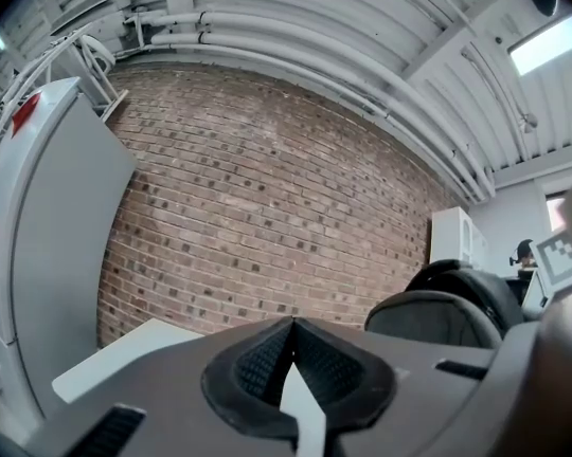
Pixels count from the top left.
camera range to point (146, 182) (m): 0.713
Euclidean distance point (234, 240) to point (246, 150) (m): 0.519
camera range to point (234, 240) (m): 0.777
distance from camera to point (285, 368) (m): 0.087
